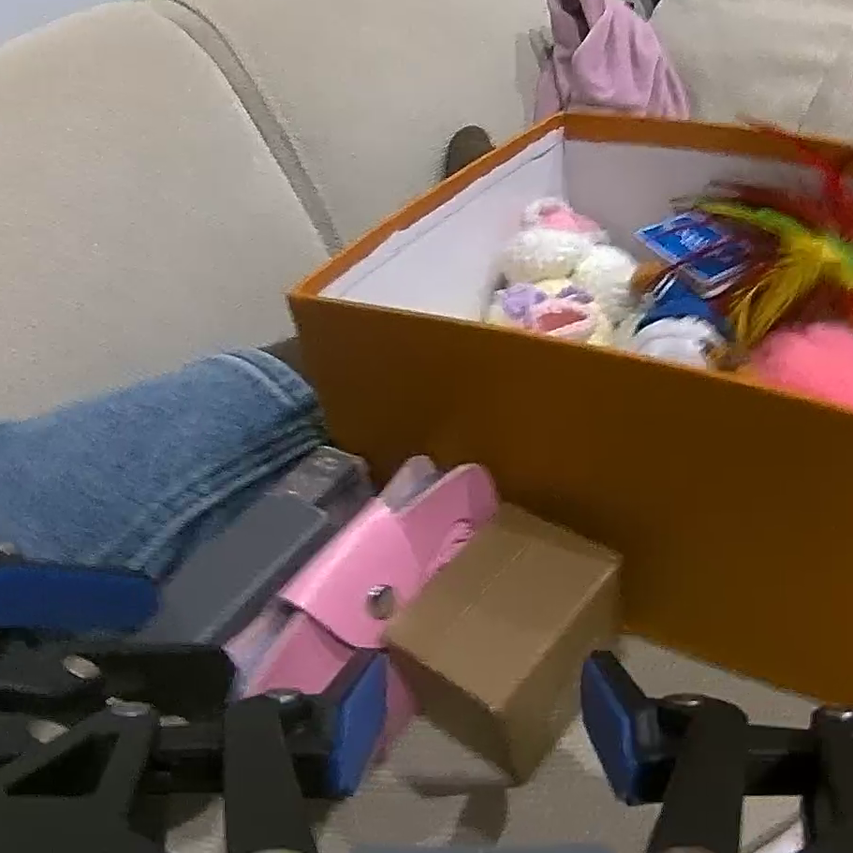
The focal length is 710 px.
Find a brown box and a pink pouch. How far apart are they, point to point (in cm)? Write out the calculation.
Brown box: pixel (493, 643), depth ≈ 18.4 cm
Pink pouch: pixel (337, 605), depth ≈ 18.5 cm
Gap in the image plane ≈ 4.3 cm
Depth gap = 18.5 - 18.4 = 0.1 cm
Straight-line distance = sqrt(gap in the image plane^2 + depth gap^2) = sqrt(4.3^2 + 0.1^2) = 4.3 cm
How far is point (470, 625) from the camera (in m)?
0.189
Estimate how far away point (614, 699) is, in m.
0.107
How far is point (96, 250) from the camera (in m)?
0.307
